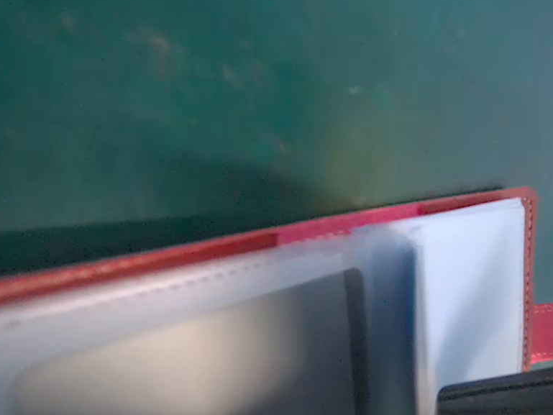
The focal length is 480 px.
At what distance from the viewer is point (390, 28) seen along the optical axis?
0.101 m

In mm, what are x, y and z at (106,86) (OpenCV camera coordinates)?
(-20, -14, 73)

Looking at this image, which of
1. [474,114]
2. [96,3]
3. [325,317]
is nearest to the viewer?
[96,3]

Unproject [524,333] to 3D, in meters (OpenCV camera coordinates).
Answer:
(0.079, 0.038, 0.139)

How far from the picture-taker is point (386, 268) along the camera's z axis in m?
0.101

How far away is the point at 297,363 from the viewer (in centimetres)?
9.0

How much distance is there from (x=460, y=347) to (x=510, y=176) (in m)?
0.055

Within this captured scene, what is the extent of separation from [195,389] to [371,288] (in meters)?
0.038

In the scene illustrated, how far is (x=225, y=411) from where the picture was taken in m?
0.082

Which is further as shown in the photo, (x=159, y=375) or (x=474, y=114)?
(x=474, y=114)

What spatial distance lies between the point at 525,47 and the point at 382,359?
0.328 ft

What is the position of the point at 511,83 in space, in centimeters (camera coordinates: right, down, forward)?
(7.0, -3.6, 13.4)

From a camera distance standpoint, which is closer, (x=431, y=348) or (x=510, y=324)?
(x=431, y=348)

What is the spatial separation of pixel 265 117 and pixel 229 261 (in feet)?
0.076

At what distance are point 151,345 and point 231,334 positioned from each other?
0.039ft

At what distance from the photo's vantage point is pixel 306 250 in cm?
9.0

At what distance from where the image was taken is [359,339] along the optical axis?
98mm

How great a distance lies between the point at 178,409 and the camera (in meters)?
0.078

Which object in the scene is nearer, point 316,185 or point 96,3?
point 96,3

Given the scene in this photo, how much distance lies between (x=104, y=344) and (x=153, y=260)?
0.038 ft

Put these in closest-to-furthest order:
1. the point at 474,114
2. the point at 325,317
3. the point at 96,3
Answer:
the point at 96,3, the point at 325,317, the point at 474,114

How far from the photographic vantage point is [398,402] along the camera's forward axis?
10.5 centimetres

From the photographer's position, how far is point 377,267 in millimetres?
100
